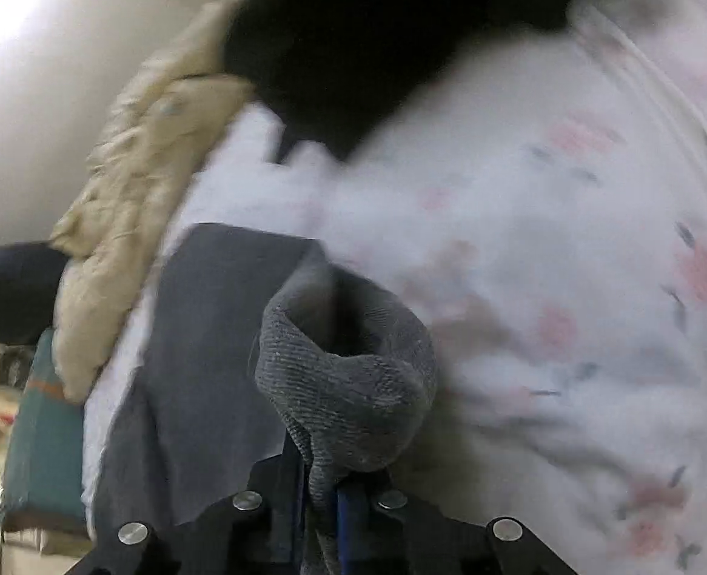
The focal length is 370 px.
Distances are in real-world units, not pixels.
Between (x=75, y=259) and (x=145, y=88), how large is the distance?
484 millimetres

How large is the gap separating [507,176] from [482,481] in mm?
138

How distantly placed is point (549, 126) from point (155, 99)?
69.9 centimetres

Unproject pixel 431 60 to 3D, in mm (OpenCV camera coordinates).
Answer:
(61, -171, 239)

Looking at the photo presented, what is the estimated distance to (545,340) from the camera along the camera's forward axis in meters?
0.132

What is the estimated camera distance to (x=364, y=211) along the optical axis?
23.9 centimetres

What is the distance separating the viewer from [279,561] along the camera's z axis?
0.059m

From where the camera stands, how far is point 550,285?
0.136 metres

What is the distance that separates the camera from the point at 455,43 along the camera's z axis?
23.5 cm

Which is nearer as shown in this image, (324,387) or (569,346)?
(324,387)

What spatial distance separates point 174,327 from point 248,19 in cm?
30.3

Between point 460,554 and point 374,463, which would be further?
point 374,463

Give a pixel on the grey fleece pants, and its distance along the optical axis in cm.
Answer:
[347, 379], 9.2 cm

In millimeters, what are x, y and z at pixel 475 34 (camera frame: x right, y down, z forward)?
(95, -195, 227)

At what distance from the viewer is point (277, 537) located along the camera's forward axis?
66 millimetres

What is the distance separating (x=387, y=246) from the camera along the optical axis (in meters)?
0.211

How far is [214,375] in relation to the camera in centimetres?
28.0
